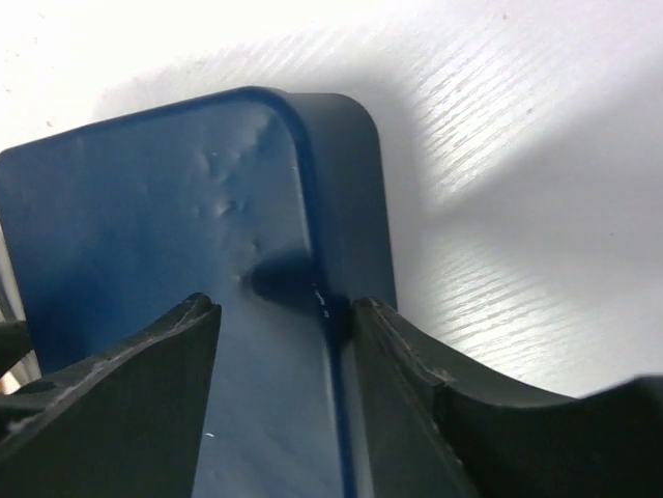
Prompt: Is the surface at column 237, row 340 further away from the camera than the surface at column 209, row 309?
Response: yes

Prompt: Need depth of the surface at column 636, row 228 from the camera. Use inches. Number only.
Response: 6.0

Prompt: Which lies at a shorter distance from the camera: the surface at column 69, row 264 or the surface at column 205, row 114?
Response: surface at column 205, row 114

